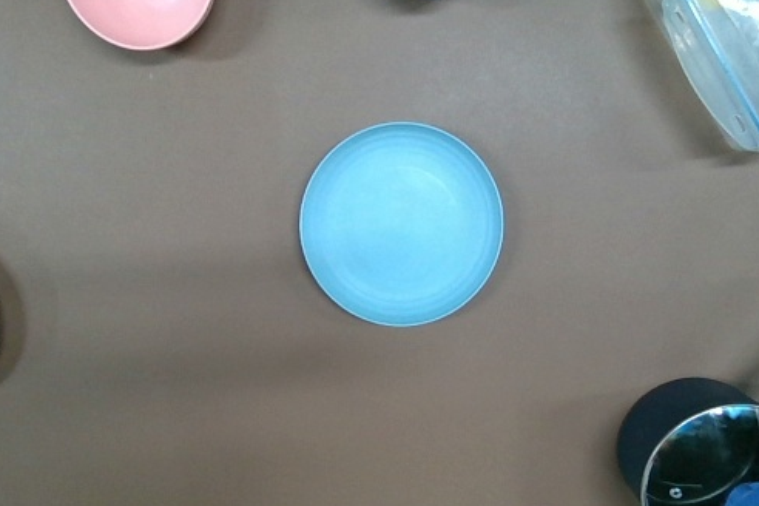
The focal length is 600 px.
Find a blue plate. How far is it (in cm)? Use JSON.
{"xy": [401, 222], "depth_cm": 60.5}
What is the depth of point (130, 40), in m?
0.54
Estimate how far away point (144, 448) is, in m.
0.66
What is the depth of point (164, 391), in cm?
64.8
